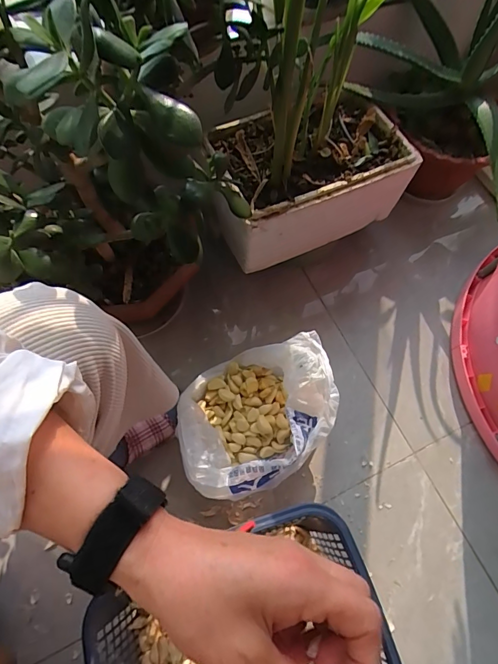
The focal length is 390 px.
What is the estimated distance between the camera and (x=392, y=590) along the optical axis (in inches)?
23.68

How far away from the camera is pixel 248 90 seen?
487 millimetres

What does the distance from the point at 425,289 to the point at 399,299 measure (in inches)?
2.47

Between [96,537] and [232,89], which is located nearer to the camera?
[96,537]

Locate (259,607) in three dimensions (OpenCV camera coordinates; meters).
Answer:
(0.005, 0.134, 0.187)

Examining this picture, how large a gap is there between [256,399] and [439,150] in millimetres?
575

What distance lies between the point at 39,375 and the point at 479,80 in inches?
33.01

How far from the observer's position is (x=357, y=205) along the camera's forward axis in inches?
26.12

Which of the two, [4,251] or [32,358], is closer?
[32,358]

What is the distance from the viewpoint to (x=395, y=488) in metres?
0.655

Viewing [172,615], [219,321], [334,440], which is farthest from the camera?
[219,321]

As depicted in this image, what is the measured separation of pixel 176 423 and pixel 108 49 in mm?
526

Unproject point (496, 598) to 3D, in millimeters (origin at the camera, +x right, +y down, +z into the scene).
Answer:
(385, 415, 600)

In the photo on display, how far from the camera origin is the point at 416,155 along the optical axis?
2.079ft

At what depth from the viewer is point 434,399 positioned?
0.711 metres

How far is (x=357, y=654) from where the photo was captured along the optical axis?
19.5cm

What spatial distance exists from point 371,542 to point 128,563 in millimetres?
551

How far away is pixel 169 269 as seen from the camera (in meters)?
0.620

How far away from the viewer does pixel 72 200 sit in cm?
52.7

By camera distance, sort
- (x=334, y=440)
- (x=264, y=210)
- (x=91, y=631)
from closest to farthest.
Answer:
(x=91, y=631), (x=264, y=210), (x=334, y=440)

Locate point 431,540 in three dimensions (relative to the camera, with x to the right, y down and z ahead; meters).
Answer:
(0.296, 0.339, 0.627)

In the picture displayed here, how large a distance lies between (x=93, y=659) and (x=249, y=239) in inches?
22.52

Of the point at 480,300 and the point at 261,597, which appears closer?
the point at 261,597
